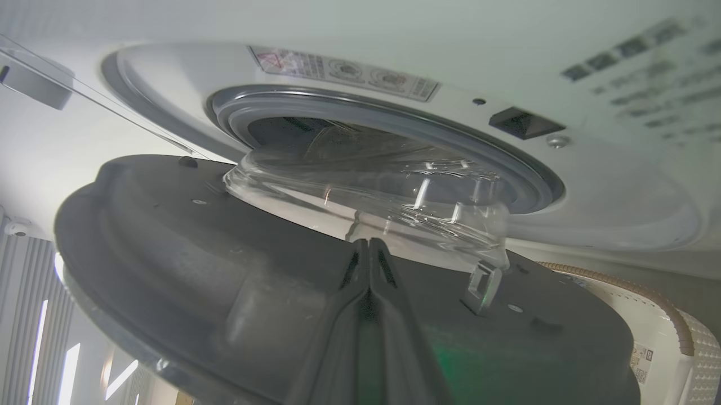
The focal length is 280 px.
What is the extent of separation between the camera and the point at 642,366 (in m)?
0.380

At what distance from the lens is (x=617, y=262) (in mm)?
363
